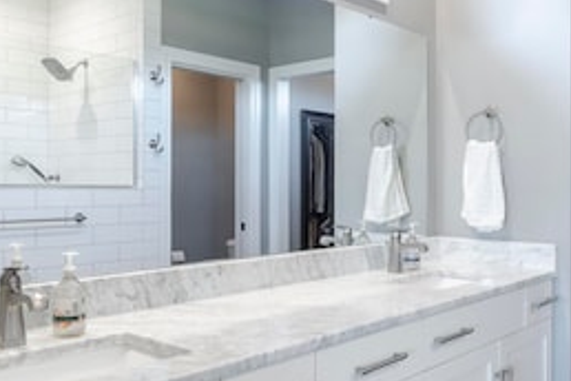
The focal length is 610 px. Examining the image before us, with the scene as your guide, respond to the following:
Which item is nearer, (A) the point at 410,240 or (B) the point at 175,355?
(B) the point at 175,355

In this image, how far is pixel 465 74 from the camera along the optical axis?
8.70 feet

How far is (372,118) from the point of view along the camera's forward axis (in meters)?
2.53

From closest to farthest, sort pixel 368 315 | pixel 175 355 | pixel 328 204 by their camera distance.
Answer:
1. pixel 175 355
2. pixel 368 315
3. pixel 328 204

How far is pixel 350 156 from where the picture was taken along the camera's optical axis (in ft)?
8.02

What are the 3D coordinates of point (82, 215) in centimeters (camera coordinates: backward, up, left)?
(-167, -7, 52)

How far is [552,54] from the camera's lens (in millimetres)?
2358

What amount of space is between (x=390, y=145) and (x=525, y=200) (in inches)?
24.0

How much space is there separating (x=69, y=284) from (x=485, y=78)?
1893mm

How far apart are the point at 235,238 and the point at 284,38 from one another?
716mm

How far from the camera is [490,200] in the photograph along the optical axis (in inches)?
98.4

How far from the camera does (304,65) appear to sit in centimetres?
224

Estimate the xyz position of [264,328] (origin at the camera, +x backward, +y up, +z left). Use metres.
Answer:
(-1.49, -0.33, 0.04)

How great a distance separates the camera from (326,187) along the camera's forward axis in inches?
92.8

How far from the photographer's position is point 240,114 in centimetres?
204

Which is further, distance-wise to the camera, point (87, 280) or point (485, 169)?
point (485, 169)

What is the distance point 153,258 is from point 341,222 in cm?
87

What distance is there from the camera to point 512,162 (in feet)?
8.19

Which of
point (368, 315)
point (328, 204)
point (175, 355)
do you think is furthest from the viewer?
point (328, 204)

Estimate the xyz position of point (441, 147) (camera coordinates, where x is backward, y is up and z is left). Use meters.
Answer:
(-2.75, 0.20, -0.73)

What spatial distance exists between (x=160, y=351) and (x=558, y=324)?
5.59 feet

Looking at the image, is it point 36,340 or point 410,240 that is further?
point 410,240

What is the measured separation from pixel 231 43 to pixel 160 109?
350 millimetres
